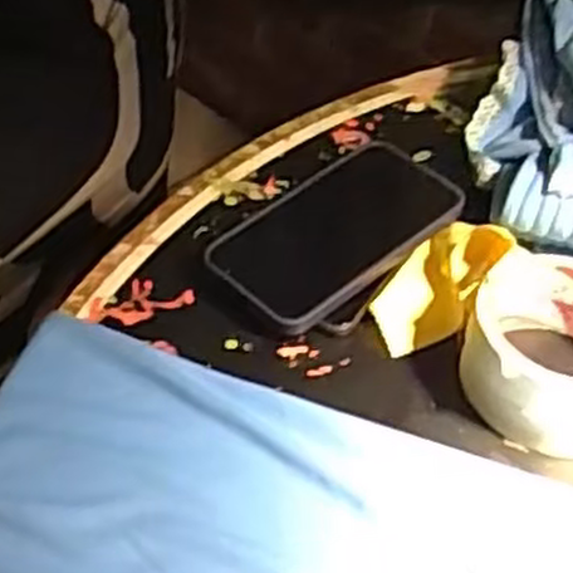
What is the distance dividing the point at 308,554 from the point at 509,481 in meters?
0.107

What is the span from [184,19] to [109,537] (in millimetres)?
1149

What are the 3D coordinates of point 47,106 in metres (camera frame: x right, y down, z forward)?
(-0.287, -0.216, 1.172)

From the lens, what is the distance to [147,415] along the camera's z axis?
1.557 ft

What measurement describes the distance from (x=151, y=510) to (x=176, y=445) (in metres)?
0.038

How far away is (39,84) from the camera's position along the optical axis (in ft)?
3.926

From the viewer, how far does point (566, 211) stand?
533 mm

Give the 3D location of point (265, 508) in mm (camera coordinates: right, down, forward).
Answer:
(-9, 102, 442)

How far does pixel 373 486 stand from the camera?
1.498ft

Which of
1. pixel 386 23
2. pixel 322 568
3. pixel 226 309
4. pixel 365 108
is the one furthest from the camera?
pixel 386 23

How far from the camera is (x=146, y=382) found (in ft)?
1.600

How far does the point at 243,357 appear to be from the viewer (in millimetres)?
517

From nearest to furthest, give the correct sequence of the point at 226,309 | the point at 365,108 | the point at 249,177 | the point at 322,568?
the point at 322,568 < the point at 226,309 < the point at 249,177 < the point at 365,108

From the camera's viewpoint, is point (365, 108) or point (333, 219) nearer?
point (333, 219)

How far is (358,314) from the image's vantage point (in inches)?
21.10

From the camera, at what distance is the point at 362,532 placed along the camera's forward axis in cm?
43.7

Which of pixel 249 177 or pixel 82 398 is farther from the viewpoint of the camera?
pixel 249 177

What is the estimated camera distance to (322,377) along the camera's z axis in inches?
20.08

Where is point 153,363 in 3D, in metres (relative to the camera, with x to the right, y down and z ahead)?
(-0.068, 0.040, 0.496)

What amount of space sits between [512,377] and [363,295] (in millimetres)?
104

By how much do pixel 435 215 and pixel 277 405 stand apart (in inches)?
6.21

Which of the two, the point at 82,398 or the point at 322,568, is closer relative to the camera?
the point at 322,568

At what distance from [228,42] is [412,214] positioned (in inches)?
39.43
